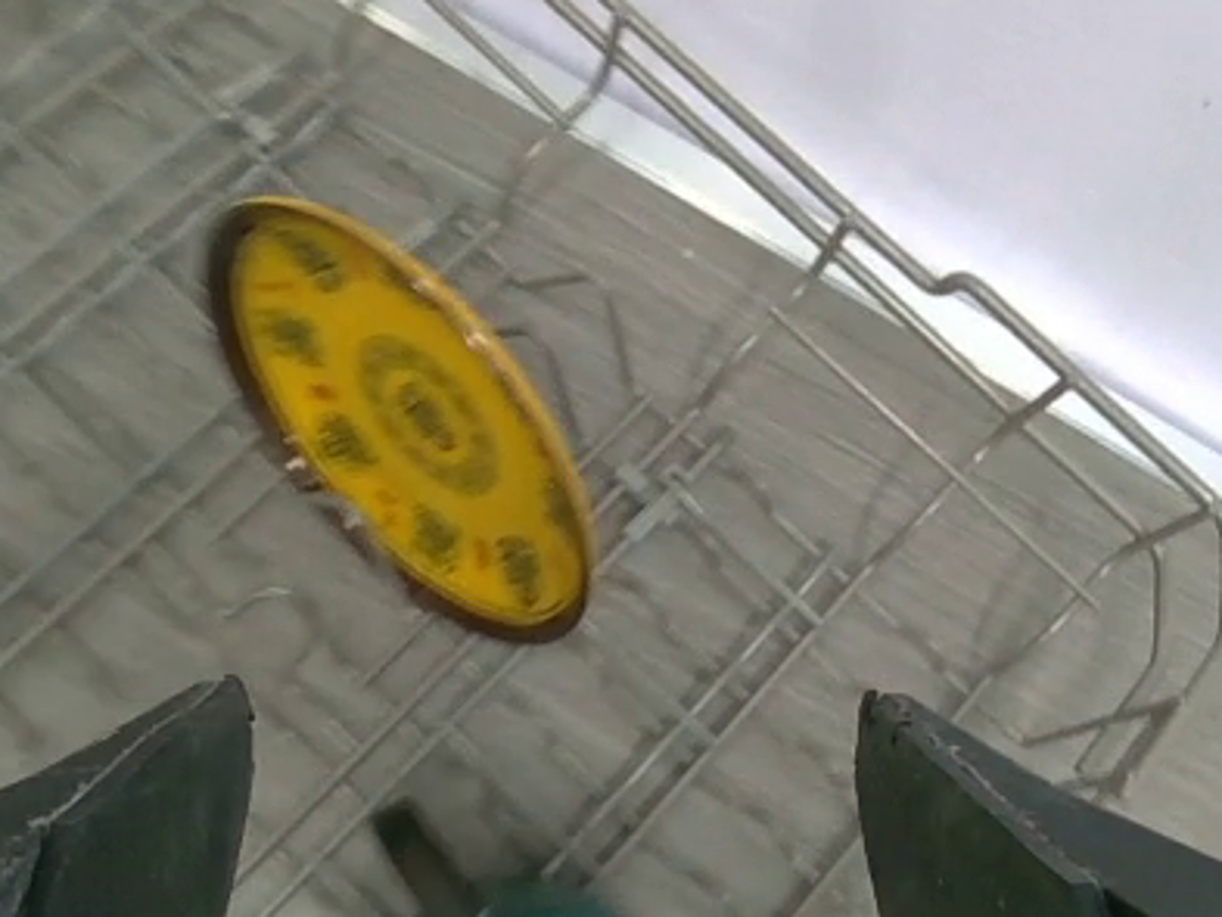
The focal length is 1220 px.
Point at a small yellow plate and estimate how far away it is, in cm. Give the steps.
Location: (396, 402)
Edges: (218, 226), (585, 593)
Size in the image = √((585 − 218)² + (593 − 226)²) = 519 px
Physical size ≈ 14.3 cm
Depth = focal length × physical size ÷ size in the image = 1220 × 14.3 ÷ 519 = 33.6 cm
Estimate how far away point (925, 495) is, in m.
0.453
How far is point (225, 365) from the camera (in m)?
0.386
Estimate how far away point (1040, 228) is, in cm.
44.2
